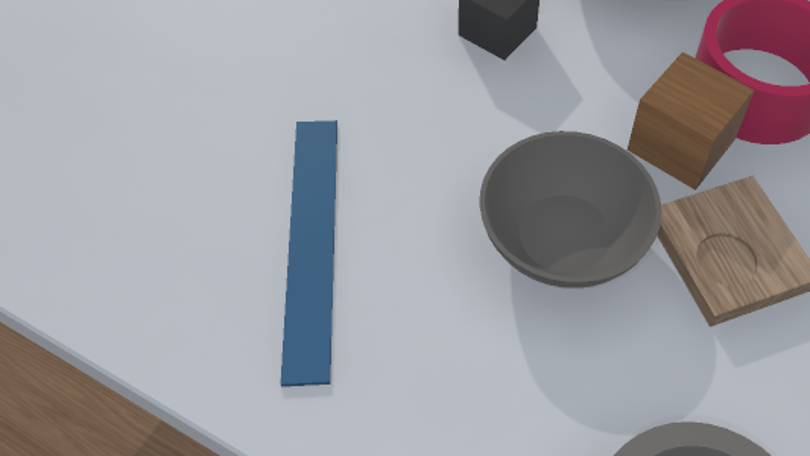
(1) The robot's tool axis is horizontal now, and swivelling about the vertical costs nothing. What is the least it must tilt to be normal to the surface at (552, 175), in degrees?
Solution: 43°
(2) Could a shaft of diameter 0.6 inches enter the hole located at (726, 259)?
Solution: yep
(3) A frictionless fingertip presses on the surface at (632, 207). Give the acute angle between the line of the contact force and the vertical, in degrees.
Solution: 55°
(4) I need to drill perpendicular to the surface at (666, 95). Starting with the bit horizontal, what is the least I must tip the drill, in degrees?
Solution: 90°
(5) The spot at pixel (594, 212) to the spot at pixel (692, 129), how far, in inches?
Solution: 3.0 inches
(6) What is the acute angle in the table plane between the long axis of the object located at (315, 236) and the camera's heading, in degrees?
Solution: 2°
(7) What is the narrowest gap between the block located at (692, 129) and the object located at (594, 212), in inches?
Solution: 1.1 inches
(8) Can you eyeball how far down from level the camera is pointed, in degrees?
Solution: 57°
